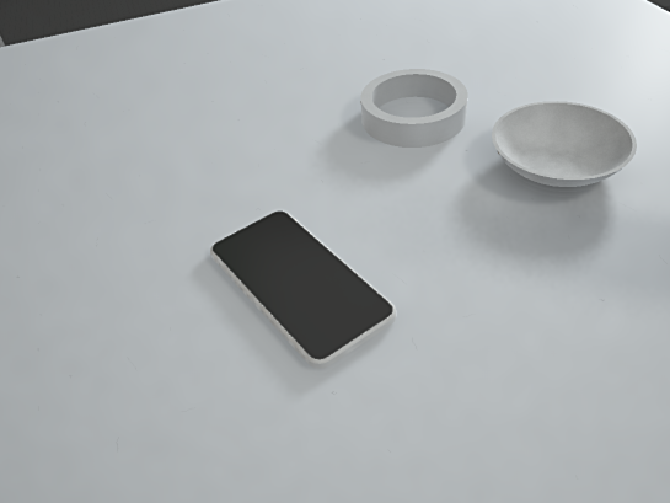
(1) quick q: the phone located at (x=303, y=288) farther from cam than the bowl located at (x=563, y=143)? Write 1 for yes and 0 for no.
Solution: 0
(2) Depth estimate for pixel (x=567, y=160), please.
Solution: Approximately 50.1cm.
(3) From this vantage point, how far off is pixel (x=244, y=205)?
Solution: Approximately 49.8cm.
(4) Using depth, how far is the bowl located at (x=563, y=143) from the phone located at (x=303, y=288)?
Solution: Approximately 26.5cm.
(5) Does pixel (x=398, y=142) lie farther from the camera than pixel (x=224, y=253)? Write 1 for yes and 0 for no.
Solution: 1
